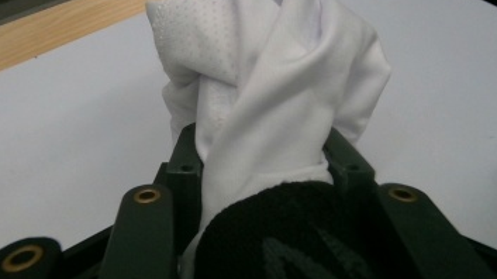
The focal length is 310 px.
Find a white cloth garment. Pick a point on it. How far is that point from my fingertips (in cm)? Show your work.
Where the fingertips would meet: pixel (253, 145), depth: about 11.2 cm
White cloth garment: pixel (276, 66), depth: about 8.0 cm
Ahead = object depth - fingertip depth = 8.0 - 11.2 = -3.2 cm
Right of the fingertips: about 0.3 cm
Down from the fingertips: about -2.3 cm
Straight-line distance = sqrt(ahead^2 + right^2 + down^2) = sqrt((-3.2)^2 + 0.3^2 + (-2.3)^2) = 4.0 cm
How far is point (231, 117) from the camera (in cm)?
8.1
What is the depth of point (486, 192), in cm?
19.3
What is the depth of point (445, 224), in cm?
6.1
